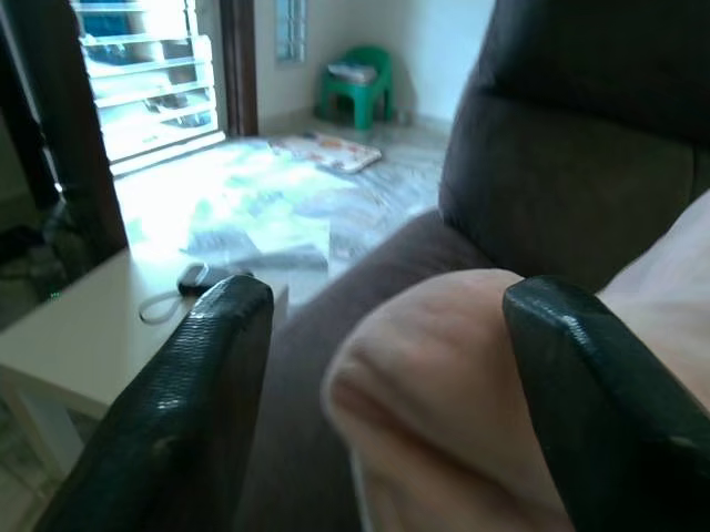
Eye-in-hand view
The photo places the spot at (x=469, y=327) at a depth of 10cm.
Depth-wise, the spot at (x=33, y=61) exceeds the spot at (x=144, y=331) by 21cm.
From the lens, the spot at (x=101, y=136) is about 82cm away.
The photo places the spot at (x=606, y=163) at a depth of 50cm.
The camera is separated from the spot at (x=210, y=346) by 7cm.
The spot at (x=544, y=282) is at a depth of 9cm.
